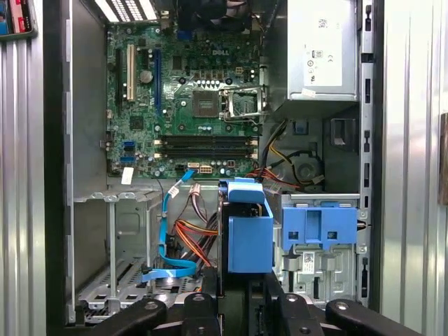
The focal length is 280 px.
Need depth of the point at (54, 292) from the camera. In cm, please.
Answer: The camera is 28.7 cm from the point at (54, 292).
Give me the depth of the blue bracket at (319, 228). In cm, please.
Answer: That's 30.0 cm.
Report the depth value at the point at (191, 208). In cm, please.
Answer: Estimated at 45.7 cm.
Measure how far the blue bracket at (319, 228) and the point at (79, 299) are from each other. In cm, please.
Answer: The distance is about 27.7 cm.
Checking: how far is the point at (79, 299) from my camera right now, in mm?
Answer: The point at (79, 299) sits about 305 mm away.
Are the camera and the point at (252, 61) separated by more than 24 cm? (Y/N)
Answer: Y.
